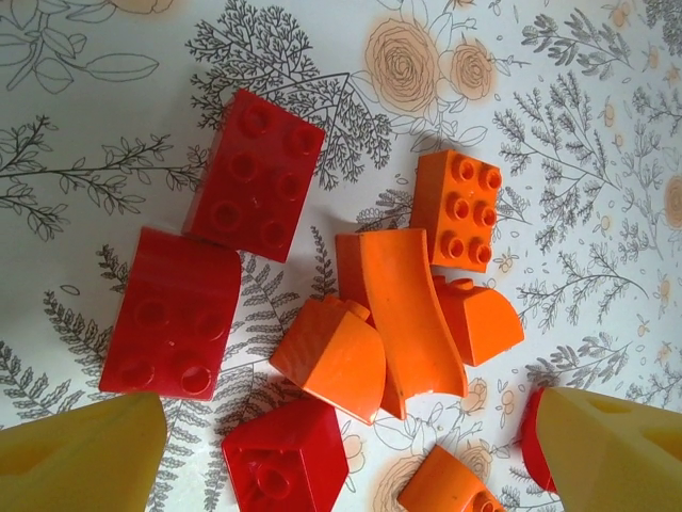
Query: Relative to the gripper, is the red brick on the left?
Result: Yes
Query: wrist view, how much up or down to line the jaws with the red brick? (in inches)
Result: The TCP, moving up or down in the tool frame to center on the red brick, needs to go 1.9 inches down.
